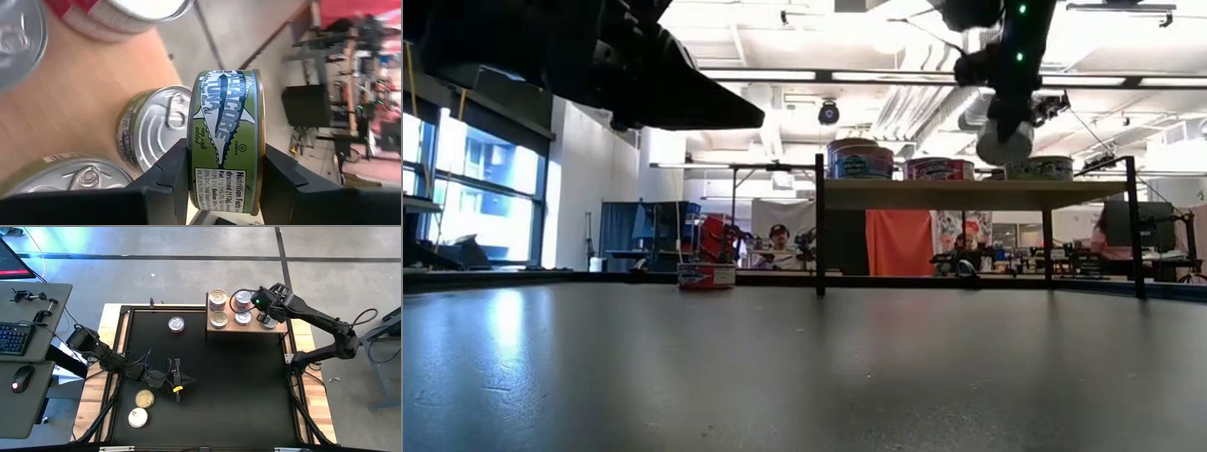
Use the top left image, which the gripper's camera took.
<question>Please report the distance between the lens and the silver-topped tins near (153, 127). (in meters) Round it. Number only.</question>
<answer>0.16</answer>
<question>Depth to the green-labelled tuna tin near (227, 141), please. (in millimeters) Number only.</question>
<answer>82</answer>
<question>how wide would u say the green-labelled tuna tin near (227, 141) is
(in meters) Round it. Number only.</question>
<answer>0.03</answer>
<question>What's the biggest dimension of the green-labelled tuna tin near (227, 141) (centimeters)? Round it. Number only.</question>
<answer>7</answer>
